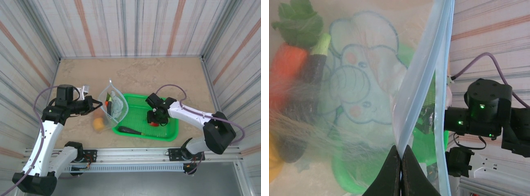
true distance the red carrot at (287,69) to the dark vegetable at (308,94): 35 mm
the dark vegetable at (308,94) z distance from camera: 189 mm
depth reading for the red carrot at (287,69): 179 mm
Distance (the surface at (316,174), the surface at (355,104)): 97 mm
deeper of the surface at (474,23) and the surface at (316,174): The surface at (474,23)
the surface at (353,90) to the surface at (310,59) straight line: 61 mm
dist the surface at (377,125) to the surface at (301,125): 90 mm
